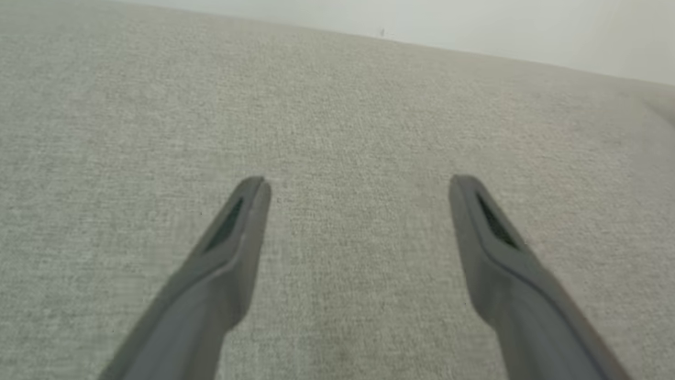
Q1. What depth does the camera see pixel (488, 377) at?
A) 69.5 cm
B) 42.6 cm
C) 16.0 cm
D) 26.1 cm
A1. C) 16.0 cm

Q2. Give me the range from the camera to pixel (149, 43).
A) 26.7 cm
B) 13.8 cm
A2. A) 26.7 cm

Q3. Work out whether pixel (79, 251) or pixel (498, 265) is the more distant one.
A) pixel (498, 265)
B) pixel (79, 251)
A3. B) pixel (79, 251)

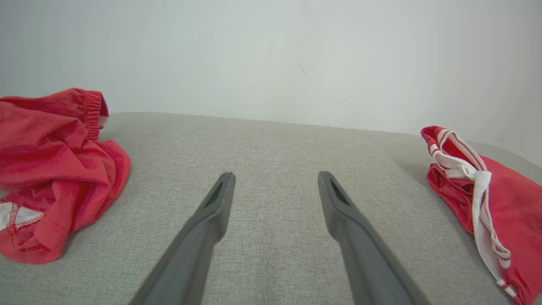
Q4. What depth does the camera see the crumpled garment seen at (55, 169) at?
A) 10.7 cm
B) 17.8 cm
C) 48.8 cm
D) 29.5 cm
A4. B) 17.8 cm

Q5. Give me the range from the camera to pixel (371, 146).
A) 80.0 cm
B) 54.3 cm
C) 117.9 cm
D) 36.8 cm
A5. D) 36.8 cm

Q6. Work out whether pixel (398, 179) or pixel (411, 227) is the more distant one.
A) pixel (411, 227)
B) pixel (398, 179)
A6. B) pixel (398, 179)

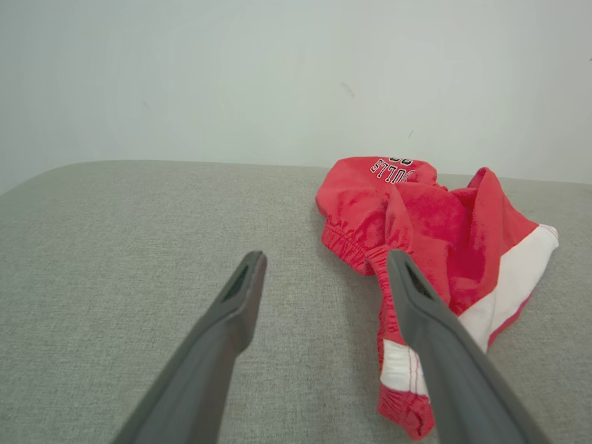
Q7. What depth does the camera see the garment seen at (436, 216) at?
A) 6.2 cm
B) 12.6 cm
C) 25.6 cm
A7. C) 25.6 cm

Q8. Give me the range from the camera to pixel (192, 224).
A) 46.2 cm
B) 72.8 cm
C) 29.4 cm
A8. C) 29.4 cm

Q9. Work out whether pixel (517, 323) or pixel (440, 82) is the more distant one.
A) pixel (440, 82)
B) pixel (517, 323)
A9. A) pixel (440, 82)

